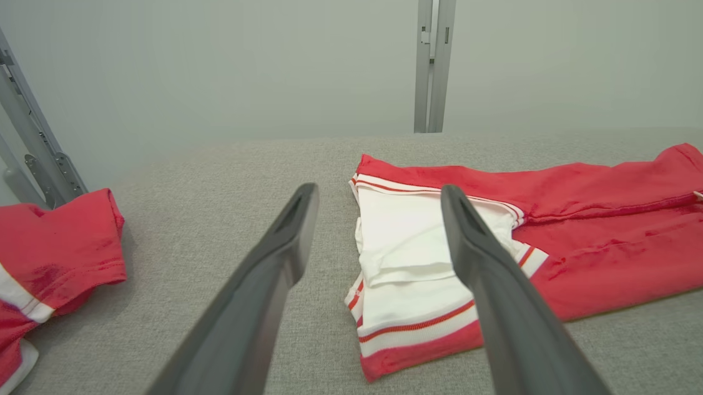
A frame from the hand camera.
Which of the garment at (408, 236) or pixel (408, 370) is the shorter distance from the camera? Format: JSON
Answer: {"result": "pixel (408, 370)"}
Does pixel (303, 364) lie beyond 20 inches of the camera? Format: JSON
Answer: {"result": false}
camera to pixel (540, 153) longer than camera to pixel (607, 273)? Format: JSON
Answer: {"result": true}
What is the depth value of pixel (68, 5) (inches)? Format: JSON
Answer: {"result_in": 25.3}
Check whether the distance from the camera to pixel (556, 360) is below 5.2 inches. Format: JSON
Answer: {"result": true}
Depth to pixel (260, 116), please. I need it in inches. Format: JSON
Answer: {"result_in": 31.1}
